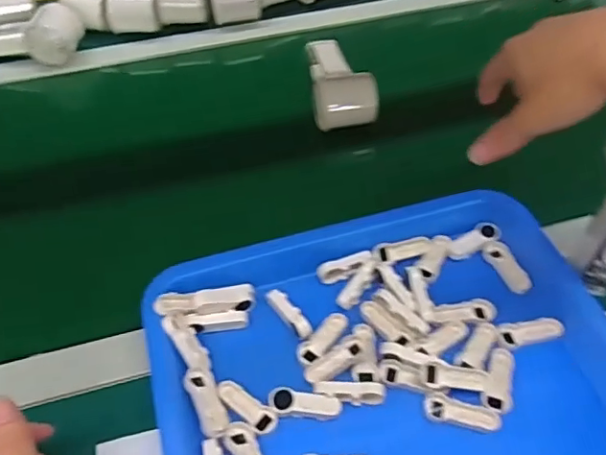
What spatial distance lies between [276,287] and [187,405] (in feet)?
0.388

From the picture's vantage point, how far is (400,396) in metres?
0.401

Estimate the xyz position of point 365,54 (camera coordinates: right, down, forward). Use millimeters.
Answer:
(109, -302, 963)

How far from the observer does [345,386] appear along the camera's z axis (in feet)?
1.301

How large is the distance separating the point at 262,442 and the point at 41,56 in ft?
1.818

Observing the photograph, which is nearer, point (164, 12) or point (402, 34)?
point (164, 12)

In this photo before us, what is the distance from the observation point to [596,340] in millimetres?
403

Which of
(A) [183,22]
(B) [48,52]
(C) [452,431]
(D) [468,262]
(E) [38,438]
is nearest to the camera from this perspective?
(E) [38,438]

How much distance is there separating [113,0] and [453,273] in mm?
560

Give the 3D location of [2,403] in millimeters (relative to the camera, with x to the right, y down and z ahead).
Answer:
(-175, 102, 321)

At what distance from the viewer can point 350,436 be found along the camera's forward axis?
38.5cm

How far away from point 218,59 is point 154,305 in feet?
1.607

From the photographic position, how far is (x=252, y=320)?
444mm

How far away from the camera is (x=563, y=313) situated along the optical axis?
434mm

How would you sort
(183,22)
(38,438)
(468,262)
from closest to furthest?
(38,438), (468,262), (183,22)

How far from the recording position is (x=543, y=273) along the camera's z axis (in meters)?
0.457

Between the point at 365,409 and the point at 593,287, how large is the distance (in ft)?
0.734

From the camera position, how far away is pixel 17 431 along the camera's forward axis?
32.0 centimetres

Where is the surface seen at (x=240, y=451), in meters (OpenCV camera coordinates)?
(-0.043, 0.152, 0.375)

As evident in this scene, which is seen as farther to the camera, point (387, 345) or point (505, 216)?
point (505, 216)

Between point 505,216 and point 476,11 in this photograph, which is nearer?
point 505,216

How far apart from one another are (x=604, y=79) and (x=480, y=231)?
0.208m

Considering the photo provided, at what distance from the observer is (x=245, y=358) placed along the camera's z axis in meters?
0.423
